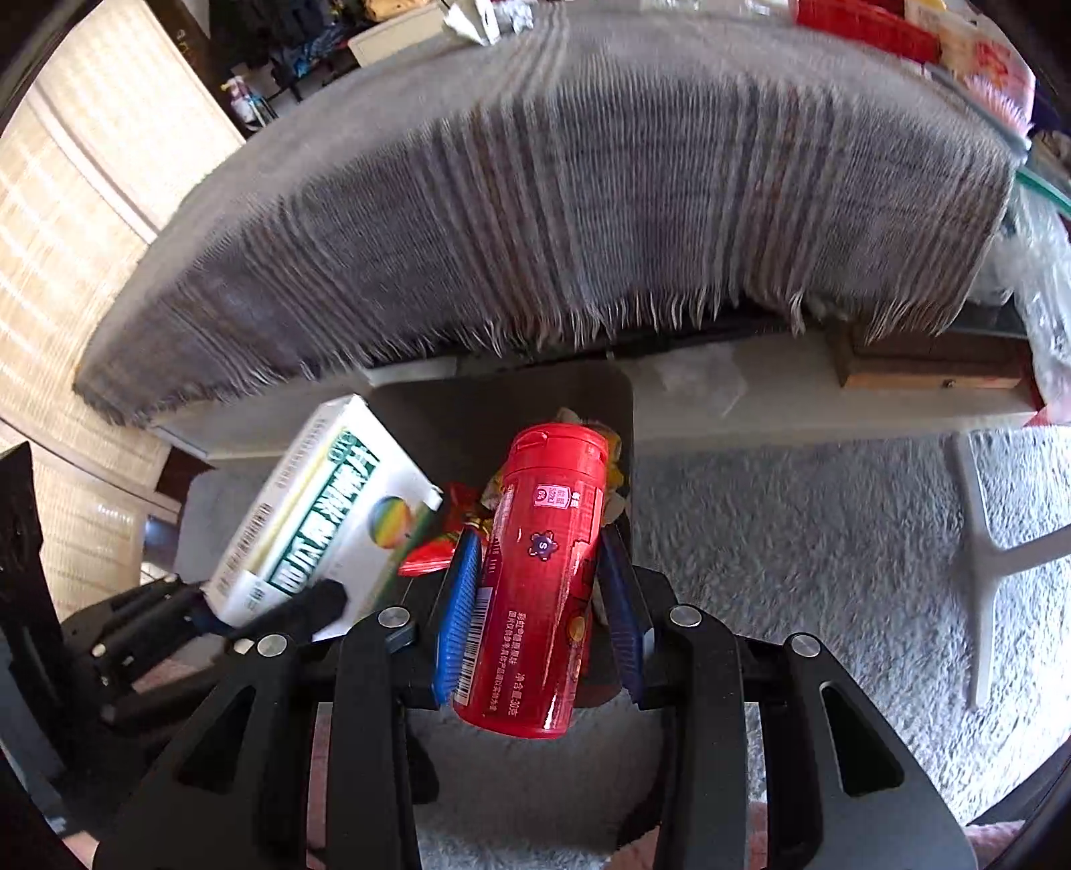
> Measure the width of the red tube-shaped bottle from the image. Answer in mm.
31 millimetres.
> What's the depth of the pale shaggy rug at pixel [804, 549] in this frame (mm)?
355 millimetres.
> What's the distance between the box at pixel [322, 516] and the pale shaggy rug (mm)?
430 millimetres.
